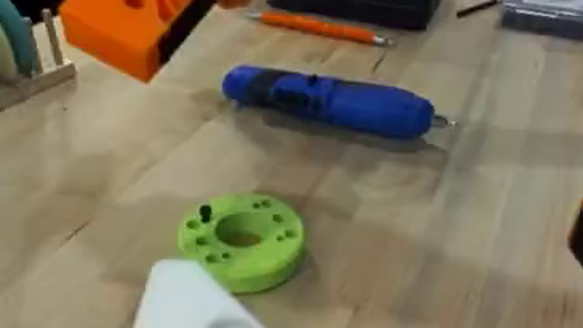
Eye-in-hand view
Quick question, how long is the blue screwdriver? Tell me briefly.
Maybe 22.8 cm.
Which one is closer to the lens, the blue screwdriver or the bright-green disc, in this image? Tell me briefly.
It looks like the bright-green disc is nearer.
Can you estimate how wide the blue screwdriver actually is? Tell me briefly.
Around 4.2 cm, I'd say.
